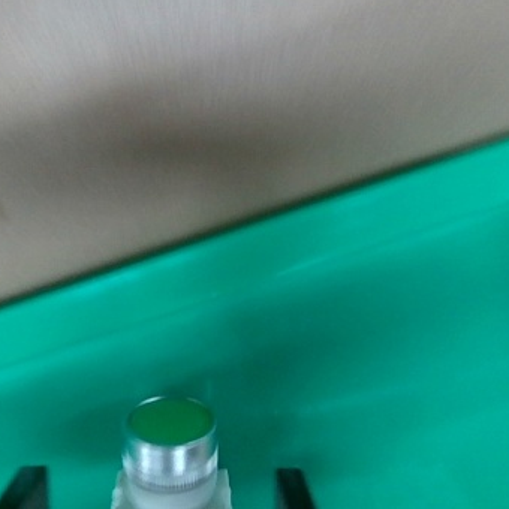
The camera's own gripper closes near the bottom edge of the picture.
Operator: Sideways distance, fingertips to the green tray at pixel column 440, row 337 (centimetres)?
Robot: right: 8.6 cm
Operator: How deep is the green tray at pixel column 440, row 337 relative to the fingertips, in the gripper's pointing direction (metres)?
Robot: about 0.019 m
